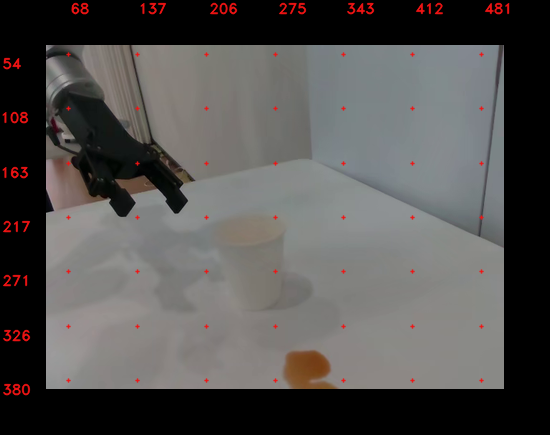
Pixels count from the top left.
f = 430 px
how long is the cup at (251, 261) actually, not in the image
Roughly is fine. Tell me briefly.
The real-world length of the cup at (251, 261) comes to approximately 4 in.
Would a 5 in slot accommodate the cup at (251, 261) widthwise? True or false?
True.
